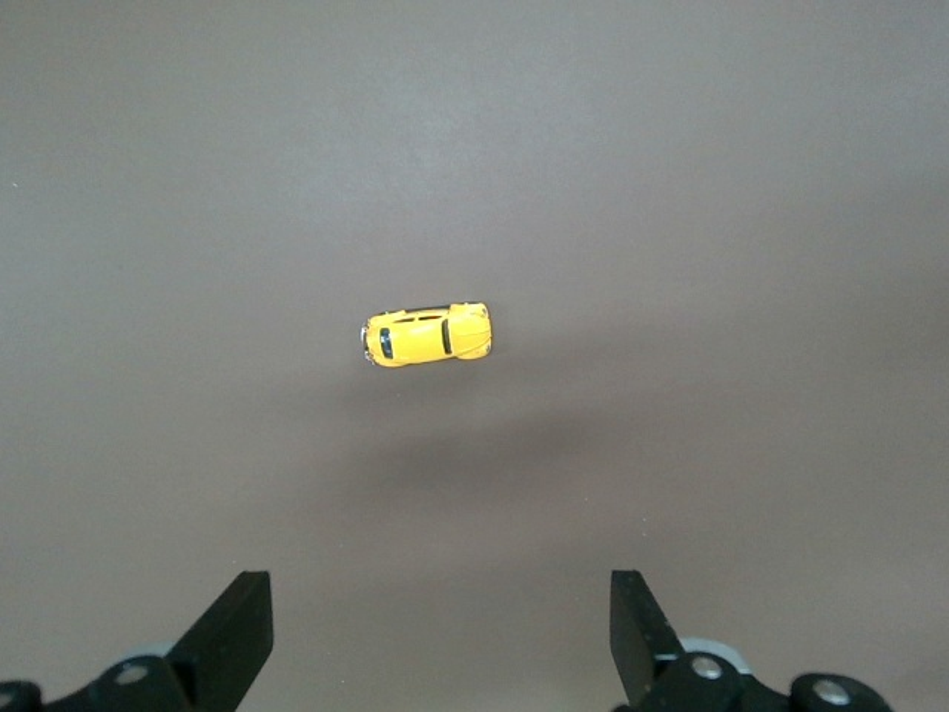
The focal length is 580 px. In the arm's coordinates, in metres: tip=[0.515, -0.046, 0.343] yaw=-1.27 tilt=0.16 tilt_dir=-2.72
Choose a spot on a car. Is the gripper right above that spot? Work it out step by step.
Car: at (426, 334)
Spot straight below the gripper: (458, 344)
Error right in the image ~ -0.025 m
Error up in the image ~ 0.009 m
Image right, in the arm's axes = (cos(yaw), sin(yaw)) = (cos(-1.27), sin(-1.27)) = (0.296, -0.955)
Image up, in the arm's axes = (-sin(yaw), cos(yaw)) = (0.955, 0.296)
Move = error right * image right + error up * image up = -0.025 * (0.296, -0.955) + 0.009 * (0.955, 0.296) = (0.001, 0.027) m
Goal = tip + move = (0.515, -0.046) + (0.001, 0.027) = (0.516, -0.019) m
Distance to move = sqrt(0.001**2 + 0.027**2) = 0.027 m
Lined up (within 0.02 m)? 0.027 >= 0.02, so no
